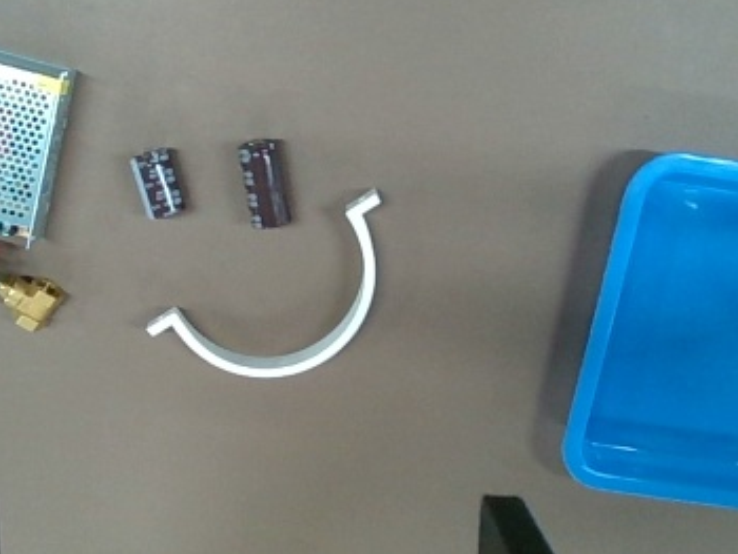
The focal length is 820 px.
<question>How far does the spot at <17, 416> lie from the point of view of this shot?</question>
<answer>63.5 cm.</answer>
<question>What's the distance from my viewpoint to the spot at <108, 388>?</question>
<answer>63.5 cm.</answer>
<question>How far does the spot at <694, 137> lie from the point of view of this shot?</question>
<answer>62.2 cm.</answer>
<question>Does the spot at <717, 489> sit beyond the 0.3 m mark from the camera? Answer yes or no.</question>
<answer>Yes.</answer>
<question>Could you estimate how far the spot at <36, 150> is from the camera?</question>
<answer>54.6 cm.</answer>
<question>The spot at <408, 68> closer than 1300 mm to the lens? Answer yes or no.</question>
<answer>Yes.</answer>
